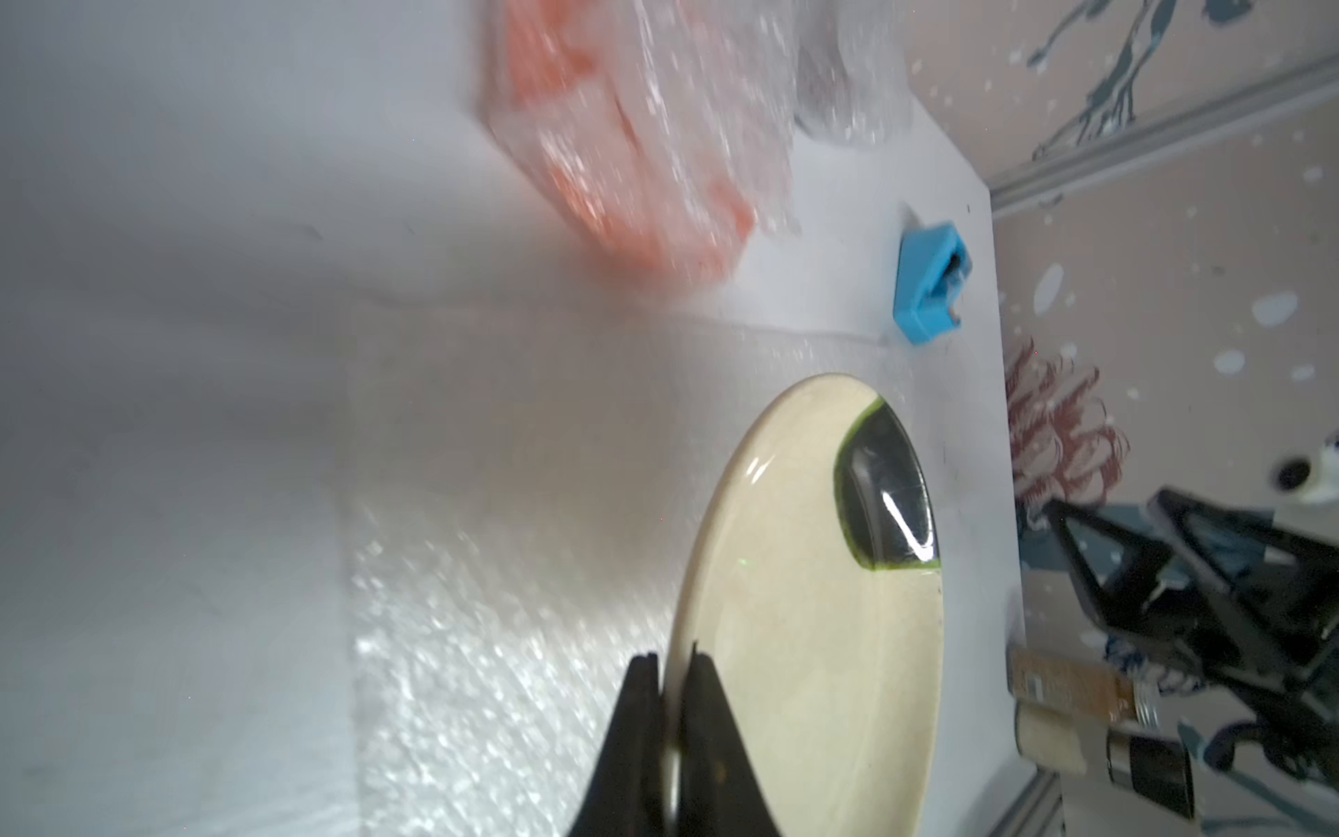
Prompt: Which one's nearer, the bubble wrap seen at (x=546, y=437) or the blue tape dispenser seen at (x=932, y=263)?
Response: The bubble wrap

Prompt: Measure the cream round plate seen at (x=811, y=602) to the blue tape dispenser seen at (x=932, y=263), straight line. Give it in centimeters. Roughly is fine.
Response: Approximately 38 cm

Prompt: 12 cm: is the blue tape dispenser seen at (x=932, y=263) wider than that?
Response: No

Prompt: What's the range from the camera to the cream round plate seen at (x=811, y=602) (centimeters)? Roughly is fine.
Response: Approximately 15 cm

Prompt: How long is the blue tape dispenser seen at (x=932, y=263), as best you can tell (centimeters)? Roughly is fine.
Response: Approximately 11 cm

